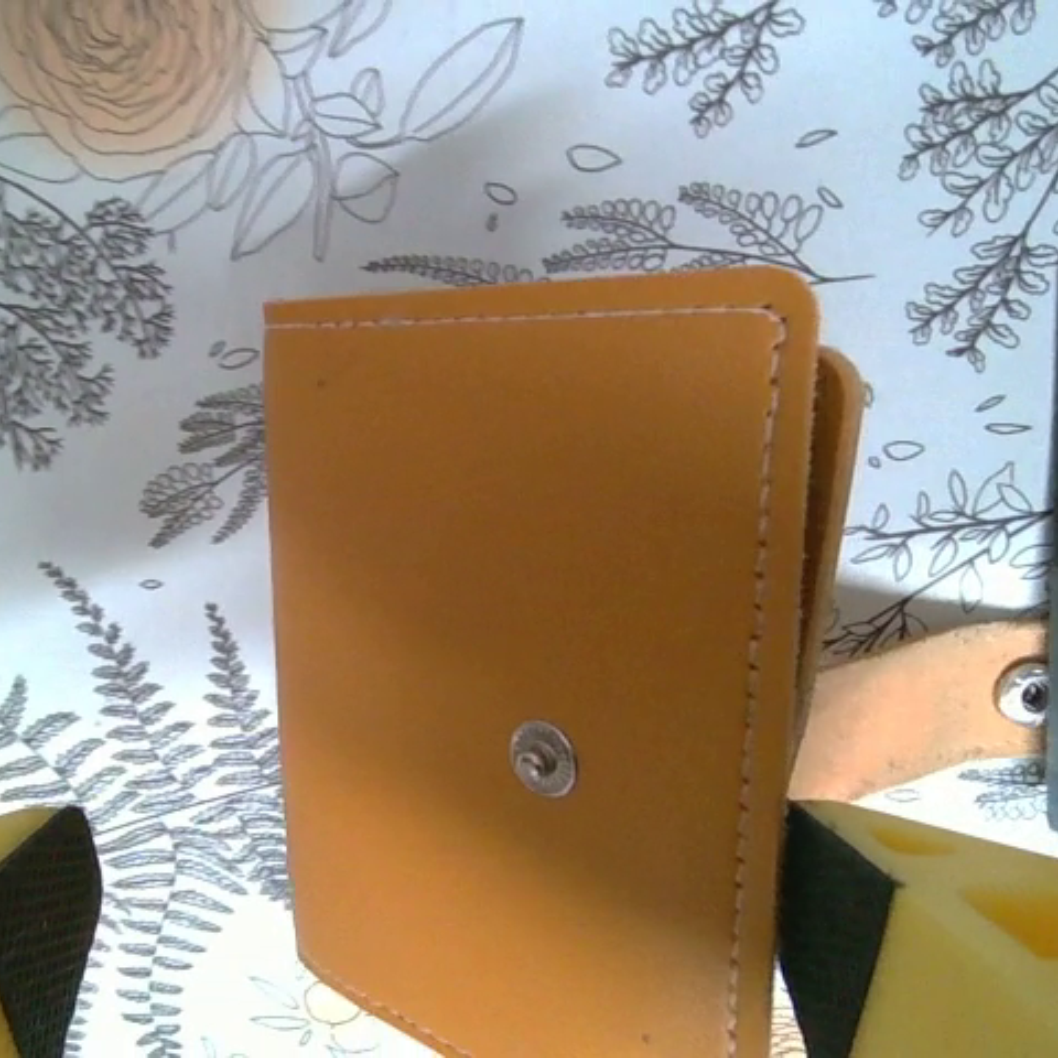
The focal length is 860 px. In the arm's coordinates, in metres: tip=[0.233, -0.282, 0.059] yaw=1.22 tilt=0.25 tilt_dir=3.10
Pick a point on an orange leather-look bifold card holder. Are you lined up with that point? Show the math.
Orange leather-look bifold card holder: pixel (560, 497)
Going straight down, the gripper lands at: (432, 782)
Offset right in the image ≈ 0.014 m
Offset up in the image ≈ 0.038 m
Image right, in the arm's axes = (cos(yaw), sin(yaw)) = (cos(1.22), sin(1.22)) = (0.344, 0.939)
Image up, in the arm's axes = (-sin(yaw), cos(yaw)) = (-0.939, 0.344)
Move = offset right × image right + offset up × image up = 0.014 × (0.344, 0.939) + 0.038 × (-0.939, 0.344) = (-0.031, 0.026) m
Target = tip + move = (0.233, -0.282) + (-0.031, 0.026) = (0.202, -0.256) m
Length of the move = √((-0.031)² + 0.026²) = 0.040 m
Lined up (within 0.02 m)? 0.040 ≥ 0.02, so no
